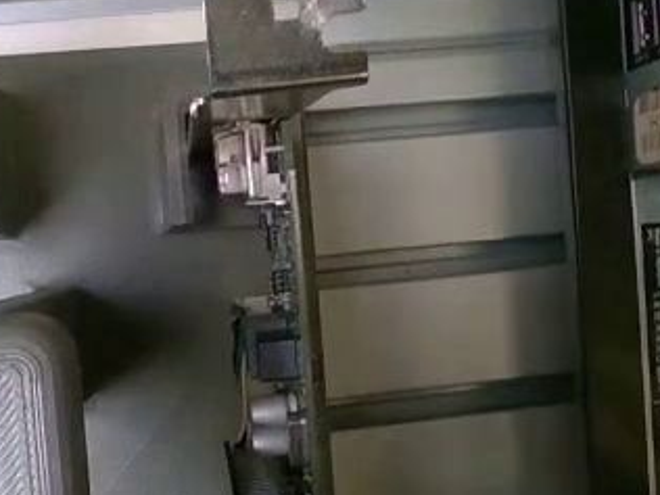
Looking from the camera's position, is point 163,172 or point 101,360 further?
point 101,360

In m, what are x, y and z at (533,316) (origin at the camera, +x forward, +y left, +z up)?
(0.240, -0.056, -0.020)

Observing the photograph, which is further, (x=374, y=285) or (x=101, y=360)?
(x=374, y=285)

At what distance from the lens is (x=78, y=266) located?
20.8 cm

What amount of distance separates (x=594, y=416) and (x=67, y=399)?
17.9cm

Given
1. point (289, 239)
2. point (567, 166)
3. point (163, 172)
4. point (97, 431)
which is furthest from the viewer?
point (567, 166)

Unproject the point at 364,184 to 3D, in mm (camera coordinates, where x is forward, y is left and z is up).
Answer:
(231, -9, 17)

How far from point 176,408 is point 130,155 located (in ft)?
0.22

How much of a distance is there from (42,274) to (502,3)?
0.15 meters

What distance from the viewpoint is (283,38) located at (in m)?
0.10

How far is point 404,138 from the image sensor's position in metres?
0.23

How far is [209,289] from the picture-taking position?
0.21m

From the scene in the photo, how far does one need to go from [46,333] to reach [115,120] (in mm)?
146

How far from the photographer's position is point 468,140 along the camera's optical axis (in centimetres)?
23.8

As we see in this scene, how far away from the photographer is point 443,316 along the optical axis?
235 mm

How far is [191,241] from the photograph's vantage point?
0.21 m

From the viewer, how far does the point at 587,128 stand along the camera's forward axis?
8.91 inches

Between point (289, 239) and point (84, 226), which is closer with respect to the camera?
point (289, 239)

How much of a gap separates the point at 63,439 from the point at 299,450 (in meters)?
0.07

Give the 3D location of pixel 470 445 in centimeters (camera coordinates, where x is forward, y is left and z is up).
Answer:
(23.6, -3.9, -5.6)

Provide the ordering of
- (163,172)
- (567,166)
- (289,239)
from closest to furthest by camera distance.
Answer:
(289,239) < (163,172) < (567,166)

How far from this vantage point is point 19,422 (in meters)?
0.07

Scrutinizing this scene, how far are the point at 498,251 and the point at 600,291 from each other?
2.9 centimetres
